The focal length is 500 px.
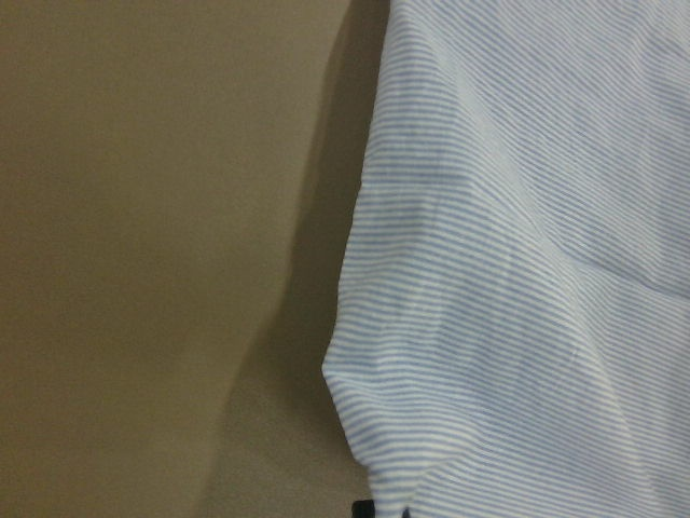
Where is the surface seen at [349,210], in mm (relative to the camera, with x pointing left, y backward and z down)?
(-2, -185, -19)

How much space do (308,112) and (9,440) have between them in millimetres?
139

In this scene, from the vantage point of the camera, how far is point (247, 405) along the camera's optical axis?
17.2 cm

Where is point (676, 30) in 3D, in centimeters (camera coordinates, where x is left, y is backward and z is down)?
(-15.6, -23.4, -10.9)

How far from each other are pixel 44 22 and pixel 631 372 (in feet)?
0.855

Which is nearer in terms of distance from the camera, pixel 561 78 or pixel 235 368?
pixel 235 368

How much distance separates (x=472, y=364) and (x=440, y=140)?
7.9 cm

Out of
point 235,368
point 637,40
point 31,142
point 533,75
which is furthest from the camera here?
point 637,40

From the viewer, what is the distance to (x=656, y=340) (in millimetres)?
231

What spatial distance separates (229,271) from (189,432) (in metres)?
0.054

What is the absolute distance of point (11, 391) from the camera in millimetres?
146

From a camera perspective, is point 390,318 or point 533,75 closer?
point 390,318

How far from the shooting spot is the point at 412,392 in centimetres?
16.2

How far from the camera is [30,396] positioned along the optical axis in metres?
0.148

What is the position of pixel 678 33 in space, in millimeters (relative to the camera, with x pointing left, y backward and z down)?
(-157, -235, -108)

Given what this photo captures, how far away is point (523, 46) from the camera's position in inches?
8.00

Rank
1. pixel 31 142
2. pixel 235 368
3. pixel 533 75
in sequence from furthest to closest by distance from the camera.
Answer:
pixel 533 75 > pixel 235 368 > pixel 31 142

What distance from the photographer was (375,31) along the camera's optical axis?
7.36 inches

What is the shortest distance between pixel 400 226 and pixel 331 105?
53 millimetres

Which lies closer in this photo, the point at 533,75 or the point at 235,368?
the point at 235,368

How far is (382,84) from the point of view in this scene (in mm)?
168

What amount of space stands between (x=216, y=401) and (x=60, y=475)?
50 mm

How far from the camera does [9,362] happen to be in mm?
146
